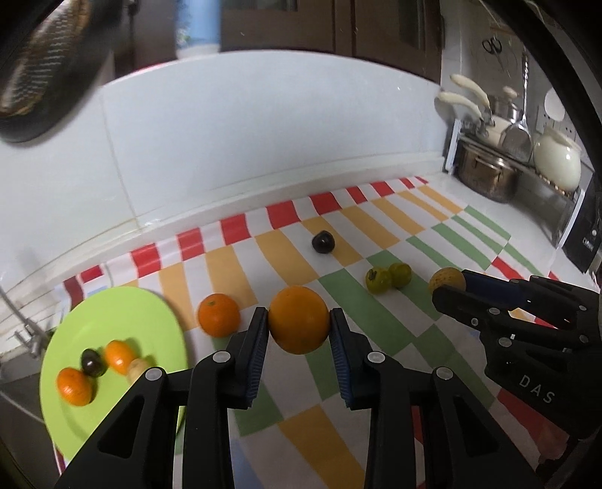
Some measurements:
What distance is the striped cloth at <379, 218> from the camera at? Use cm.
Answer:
Somewhere near 34.3 cm.
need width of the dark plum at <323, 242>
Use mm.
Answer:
Around 28 mm, I'd say.
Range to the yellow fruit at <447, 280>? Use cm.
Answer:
13.8 cm, roughly.
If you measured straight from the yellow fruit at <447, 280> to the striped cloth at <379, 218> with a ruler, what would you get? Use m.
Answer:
roughly 0.220 m
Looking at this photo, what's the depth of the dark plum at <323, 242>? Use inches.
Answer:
Depth: 10.8 in.
